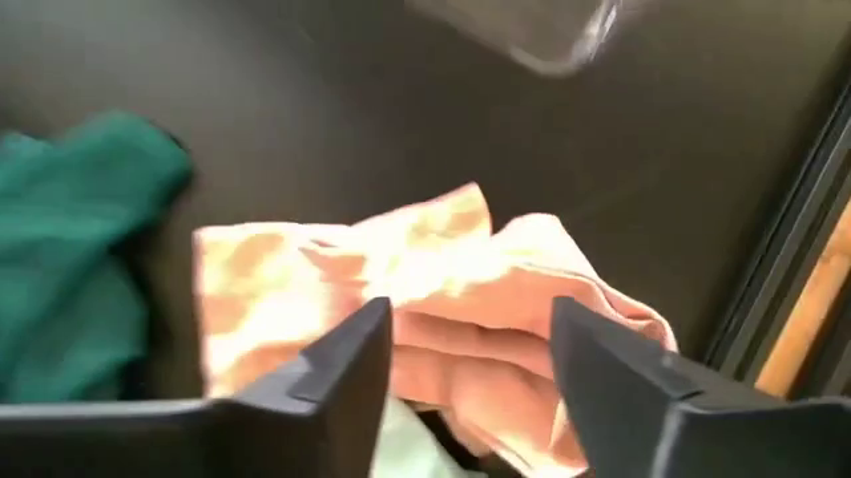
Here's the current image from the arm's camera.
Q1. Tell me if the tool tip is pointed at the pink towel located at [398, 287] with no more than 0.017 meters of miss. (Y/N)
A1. N

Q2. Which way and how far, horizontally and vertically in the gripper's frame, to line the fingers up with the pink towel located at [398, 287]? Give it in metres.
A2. 0.026 meters to the left, then 0.028 meters down

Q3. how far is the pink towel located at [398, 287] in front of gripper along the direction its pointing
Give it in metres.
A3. 0.071 meters

